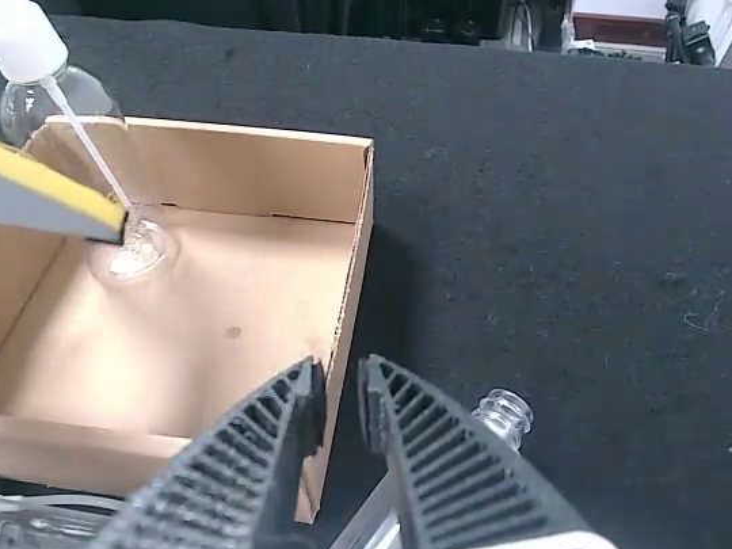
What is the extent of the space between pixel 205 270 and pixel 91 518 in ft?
0.408

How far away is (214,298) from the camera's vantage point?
0.293 metres

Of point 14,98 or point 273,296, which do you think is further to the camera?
point 273,296

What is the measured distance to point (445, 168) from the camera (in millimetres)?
325

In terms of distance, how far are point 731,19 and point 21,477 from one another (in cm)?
122.1

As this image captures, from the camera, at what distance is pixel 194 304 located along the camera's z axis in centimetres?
29.2

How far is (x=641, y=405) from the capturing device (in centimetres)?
23.9

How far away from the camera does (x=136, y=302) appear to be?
11.58 inches

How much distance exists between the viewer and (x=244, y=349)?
276 mm

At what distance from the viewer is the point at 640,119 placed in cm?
33.9

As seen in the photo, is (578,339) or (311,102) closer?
(578,339)

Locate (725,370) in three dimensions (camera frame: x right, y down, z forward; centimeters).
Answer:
(14.5, 3.9, 24.8)

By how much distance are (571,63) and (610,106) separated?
4.1cm

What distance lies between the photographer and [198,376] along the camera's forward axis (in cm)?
26.8

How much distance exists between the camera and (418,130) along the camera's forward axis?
34.3 centimetres

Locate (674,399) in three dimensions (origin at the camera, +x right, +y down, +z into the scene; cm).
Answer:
(12.1, 4.9, 24.0)

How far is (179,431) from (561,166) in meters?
0.224

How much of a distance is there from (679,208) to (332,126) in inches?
7.30

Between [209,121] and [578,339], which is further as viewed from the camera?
[209,121]

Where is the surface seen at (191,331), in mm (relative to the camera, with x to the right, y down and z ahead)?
(-79, 26, 282)

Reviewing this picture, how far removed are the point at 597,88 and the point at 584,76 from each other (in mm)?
12
